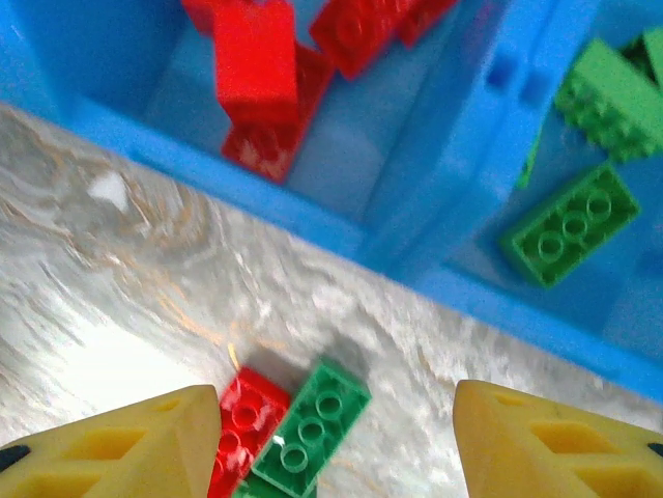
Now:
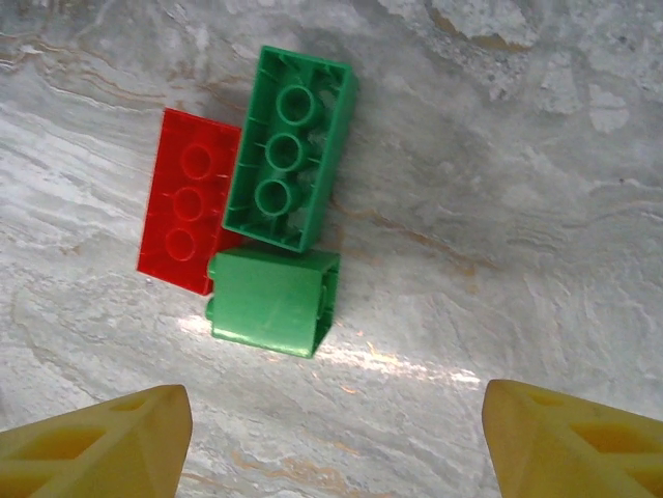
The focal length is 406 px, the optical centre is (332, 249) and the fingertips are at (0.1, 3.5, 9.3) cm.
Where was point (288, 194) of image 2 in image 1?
[305, 457]
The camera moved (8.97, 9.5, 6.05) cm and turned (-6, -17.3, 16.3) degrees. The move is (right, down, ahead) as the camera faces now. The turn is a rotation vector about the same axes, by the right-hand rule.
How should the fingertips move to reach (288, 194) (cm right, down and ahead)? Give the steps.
Same point in image 1: (305, 457)
Lens distortion: small
Corrected for the turn = (305, 457) rotated by (6, 17.3, -16.3) degrees = (481, 396)
Shift in y = 396 - 194 = 202 px
Pixels from centre = 396 - 249 = 147 px
Depth = (focal length × move down - pixels from centre × move ahead) / shift = (406 × 9.5 - 147 × 6.05) / 202 = (3857 - 889.35) / 202 = 2967.65 / 202 = 14.7 cm
Right of the camera = (x - centre x) × depth / focal length = (288 - 332) × 14.7 / 406 = -1.6 cm
Down from the camera = (y - centre y) × depth / focal length = (194 - 249) × 14.7 / 406 = -2.0 cm
From the fingertips = (right, down, depth) - fingertips = (-1.6, -2.0, 14.7) - (0.1, 3.5, 9.3) = (-1.7, -5.5, 5.4) cm
If I closed now, would that point be between the fingertips? no
